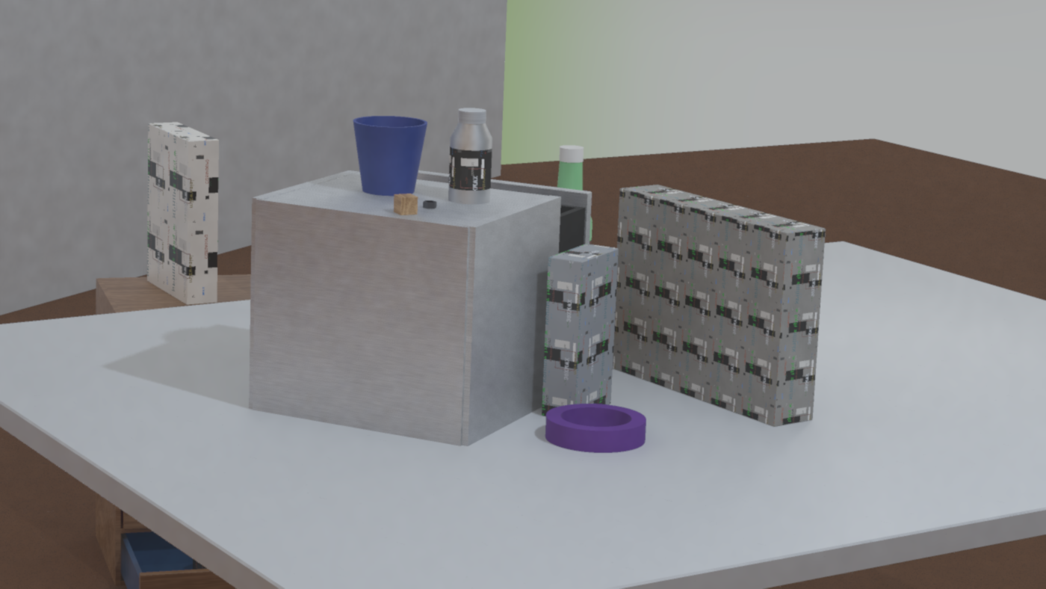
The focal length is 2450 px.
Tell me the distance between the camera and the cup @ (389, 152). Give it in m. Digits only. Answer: 2.66
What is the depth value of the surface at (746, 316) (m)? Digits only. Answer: 2.71
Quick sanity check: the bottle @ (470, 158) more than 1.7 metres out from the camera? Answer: Yes
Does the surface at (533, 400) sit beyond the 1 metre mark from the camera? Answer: Yes
